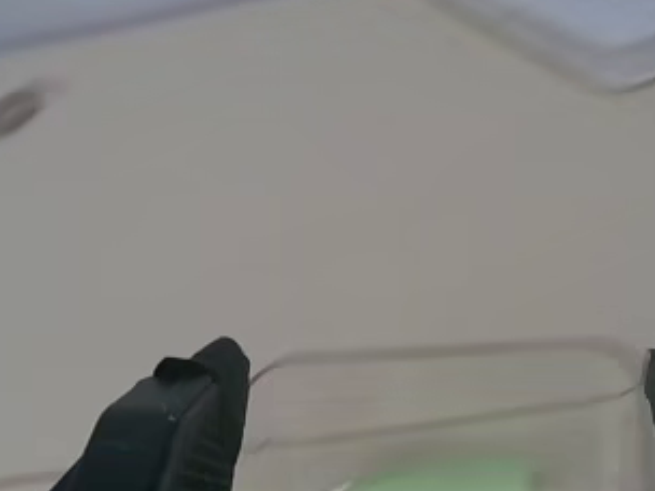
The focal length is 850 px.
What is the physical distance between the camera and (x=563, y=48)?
394mm

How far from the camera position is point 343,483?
9.33 inches

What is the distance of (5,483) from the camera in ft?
0.938

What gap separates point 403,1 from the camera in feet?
1.717

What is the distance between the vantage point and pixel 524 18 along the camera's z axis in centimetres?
41.5
